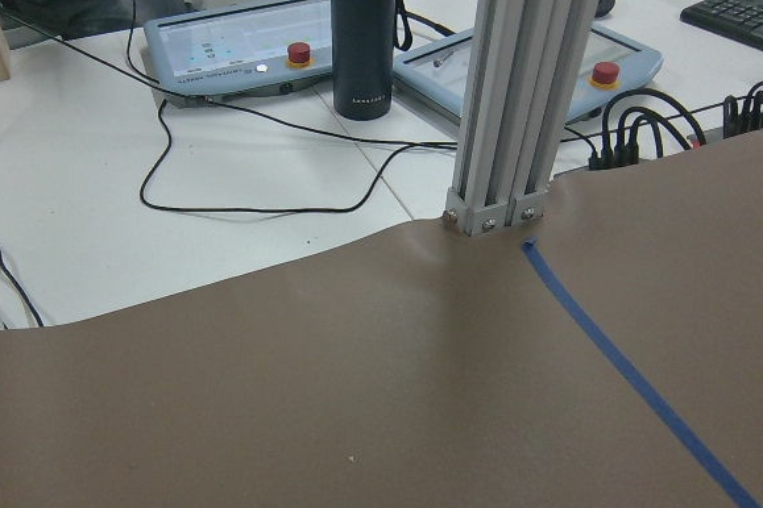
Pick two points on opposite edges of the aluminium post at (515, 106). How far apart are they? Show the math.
Real size ~ 6.6 cm
Opposite edges: (464, 98), (566, 115)
Apparent size = sqrt((566 - 464)**2 + (115 - 98)**2) = 103 px
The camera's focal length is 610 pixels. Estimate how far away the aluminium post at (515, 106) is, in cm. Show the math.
Distance from the camera = focal length * real size / apparent size = 610 * 6.6 / 103 = 39.1 cm
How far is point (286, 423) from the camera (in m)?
0.339
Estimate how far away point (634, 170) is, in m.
0.488
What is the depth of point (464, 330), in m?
0.380
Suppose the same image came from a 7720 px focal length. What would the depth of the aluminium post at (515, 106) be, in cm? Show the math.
Distance from the camera = focal length * real size / apparent size = 7720 * 6.6 / 103 = 494.7 cm
